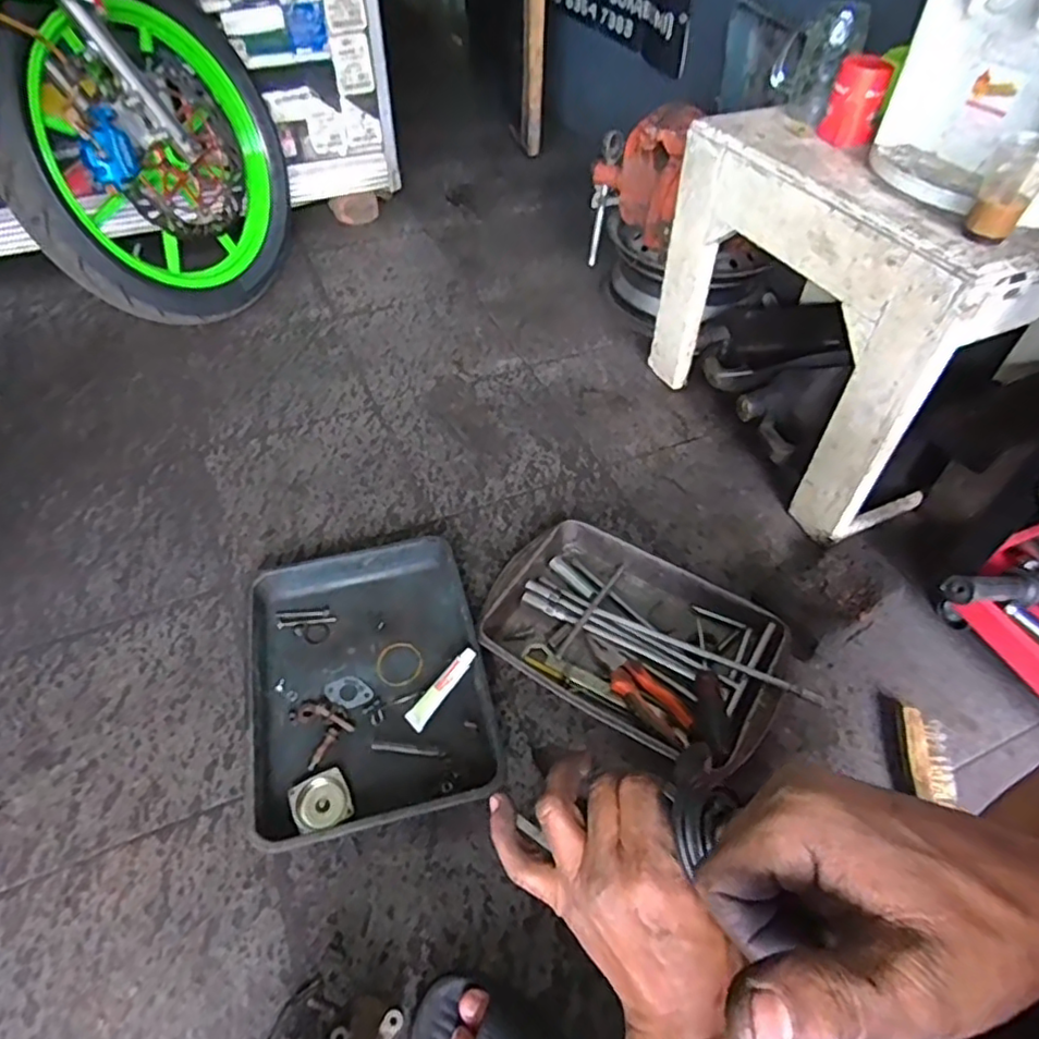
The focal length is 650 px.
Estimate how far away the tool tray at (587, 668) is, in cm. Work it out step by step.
Edge pixels: (498, 575), (775, 714)
Actual span ≈ 39.3 cm
Span in pixels = √((775 − 498)² + (714 − 575)²) = 310 px
Depth = focal length × actual span ÷ span in pixels = 650 × 39.3 ÷ 310 = 82.4 cm
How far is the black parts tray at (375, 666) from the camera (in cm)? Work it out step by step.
Edge pixels: (321, 557), (385, 824)
Actual span ≈ 33.1 cm
Span in pixels = √((385 − 321)² + (824 − 557)²) = 275 px
Depth = focal length × actual span ÷ span in pixels = 650 × 33.1 ÷ 275 = 78.2 cm
